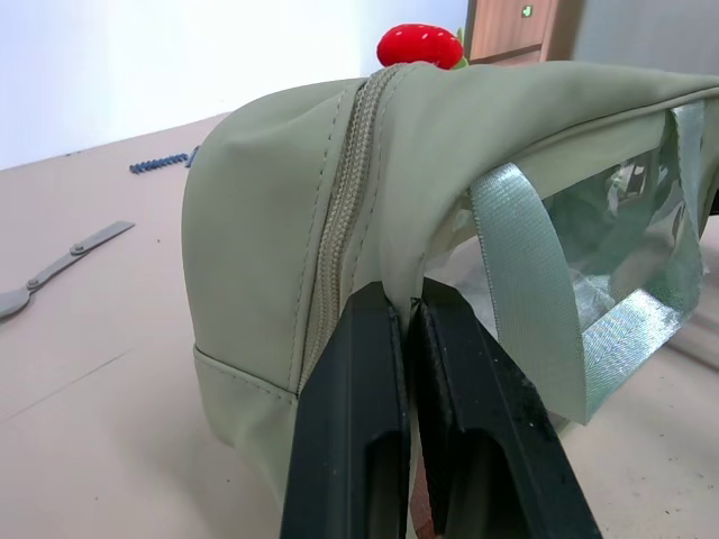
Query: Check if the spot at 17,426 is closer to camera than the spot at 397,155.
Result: No.
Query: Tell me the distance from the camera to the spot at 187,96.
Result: 59.4 cm.
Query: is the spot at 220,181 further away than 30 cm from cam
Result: No.
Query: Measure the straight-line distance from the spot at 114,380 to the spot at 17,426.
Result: 4.5 cm.
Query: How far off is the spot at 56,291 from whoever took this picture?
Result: 29.6 cm.
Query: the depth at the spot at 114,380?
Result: 23.3 cm.
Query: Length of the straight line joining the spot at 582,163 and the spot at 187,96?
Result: 59.5 cm.
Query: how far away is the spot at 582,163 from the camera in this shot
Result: 11.8 cm.
